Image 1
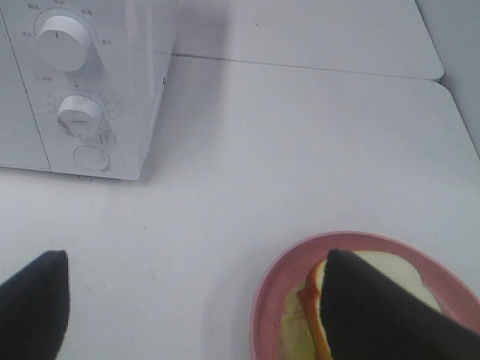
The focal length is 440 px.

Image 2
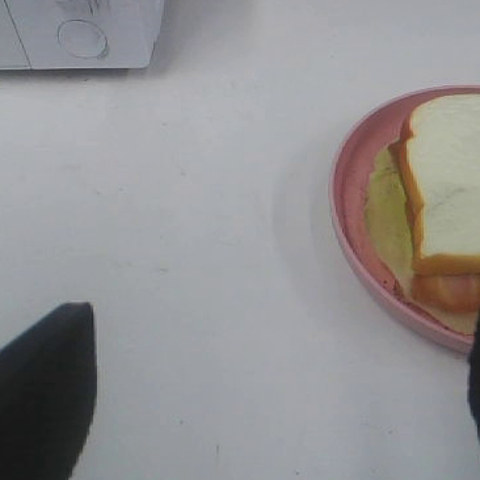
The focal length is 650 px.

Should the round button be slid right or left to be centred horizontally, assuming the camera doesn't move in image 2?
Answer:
right
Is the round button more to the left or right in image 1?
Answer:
left
